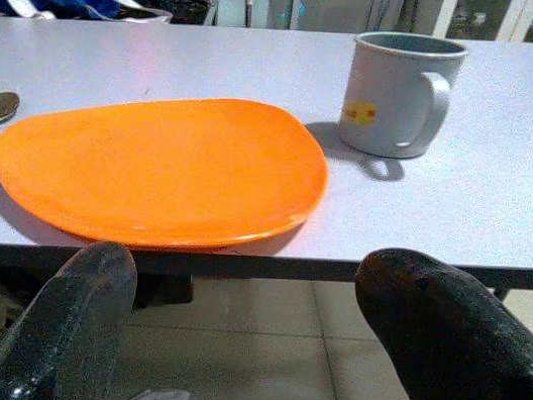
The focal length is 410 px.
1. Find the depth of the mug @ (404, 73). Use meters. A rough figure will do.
Its depth is about 0.29 meters.
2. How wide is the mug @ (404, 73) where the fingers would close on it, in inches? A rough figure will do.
Close to 3 inches.
